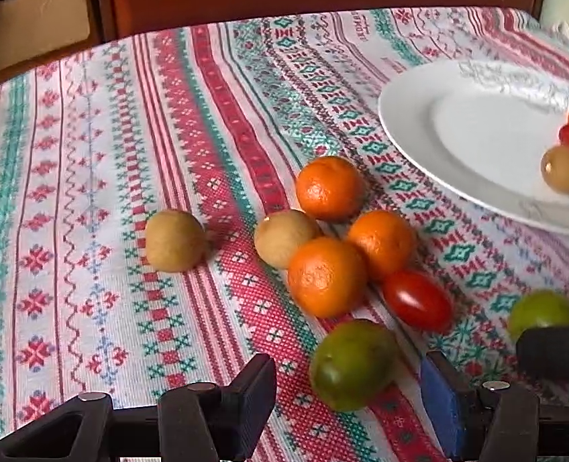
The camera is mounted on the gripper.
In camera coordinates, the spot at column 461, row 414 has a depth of 100 millimetres.
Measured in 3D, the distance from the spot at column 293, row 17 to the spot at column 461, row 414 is 370 millimetres.
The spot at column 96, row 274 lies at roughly 219 millimetres from the camera.
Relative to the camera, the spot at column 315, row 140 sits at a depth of 291 millimetres.
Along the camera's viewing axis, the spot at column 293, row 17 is 395 millimetres out.
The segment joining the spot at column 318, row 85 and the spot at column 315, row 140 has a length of 67 millimetres.
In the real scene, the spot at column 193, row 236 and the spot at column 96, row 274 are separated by 50 millimetres, point to point.
